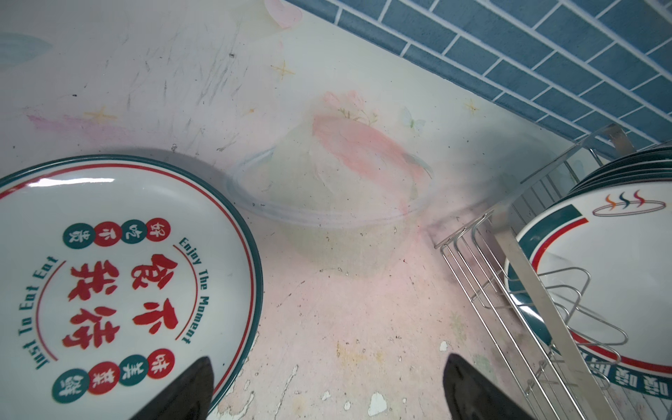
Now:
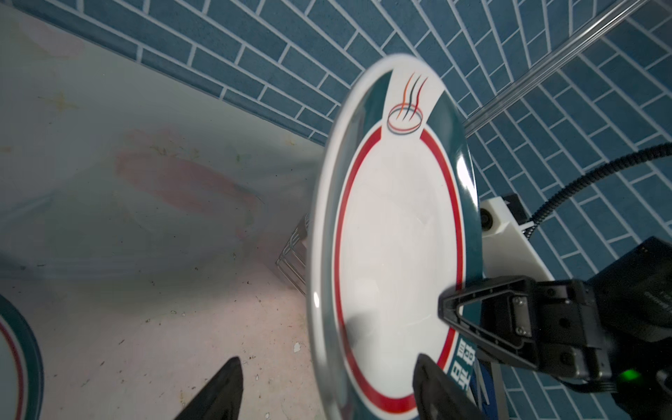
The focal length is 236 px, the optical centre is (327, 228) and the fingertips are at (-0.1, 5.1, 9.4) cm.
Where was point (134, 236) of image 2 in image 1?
[319, 193]
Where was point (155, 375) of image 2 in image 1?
[321, 319]
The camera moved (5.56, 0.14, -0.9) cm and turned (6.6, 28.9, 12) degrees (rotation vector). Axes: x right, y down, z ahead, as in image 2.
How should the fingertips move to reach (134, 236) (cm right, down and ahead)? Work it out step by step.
In image 1: (319, 193)
Lens distortion: small
Without the rotation = (319, 193) rotated by (-6.6, -28.9, -12) degrees = (182, 234)
Shift in x = 182 − 134 = 48 px
Pixels from centre = 182 − 327 = -145 px
Depth = (focal length × move right − pixels from centre × move ahead) / shift = (236 × 5.56 − (-145) × (-0.9)) / 48 = (1312.16 − 130.5) / 48 = 1181.66 / 48 = 24.6 cm
Right of the camera ≈ -20.0 cm
Down from the camera ≈ 0.7 cm
Offset = (right, down, depth) − fingertips = (-20.0, 0.7, 24.6) − (-0.1, 5.1, 9.4) = (-19.9, -4.4, 15.2) cm
Between the fingers? no
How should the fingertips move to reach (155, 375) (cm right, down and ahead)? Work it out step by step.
In image 1: (321, 319)
Lens distortion: small
Without the rotation = (321, 319) rotated by (-6.6, -28.9, -12) degrees = (214, 381)
Shift in x = 214 − 155 = 59 px
Pixels from centre = 214 − 327 = -113 px
Depth = (focal length × move right − pixels from centre × move ahead) / shift = (236 × 5.56 − (-113) × (-0.9)) / 59 = (1312.16 − 101.7) / 59 = 1210.46 / 59 = 20.5 cm
Right of the camera ≈ -14.9 cm
Down from the camera ≈ 11.9 cm
Offset = (right, down, depth) − fingertips = (-14.9, 11.9, 20.5) − (-0.1, 5.1, 9.4) = (-14.8, 6.8, 11.1) cm
Between the fingers? no
